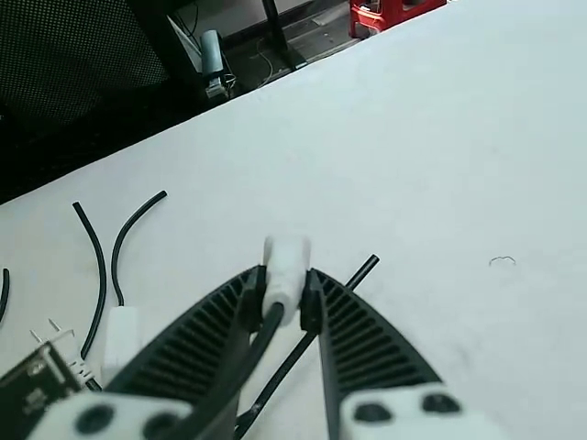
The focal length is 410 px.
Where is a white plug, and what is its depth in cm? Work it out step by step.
Pixel: (286, 284)
Edges: (266, 280), (305, 282)
Size in the image = sqrt((305 - 266)^2 + (282 - 280)^2) = 39 px
True size ≈ 1.2 cm
Distance from the camera = focal length * true size / size in the image = 410 * 1.2 / 39 = 12.6 cm
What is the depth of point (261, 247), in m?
0.302
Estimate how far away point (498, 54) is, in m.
0.376
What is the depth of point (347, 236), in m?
0.289
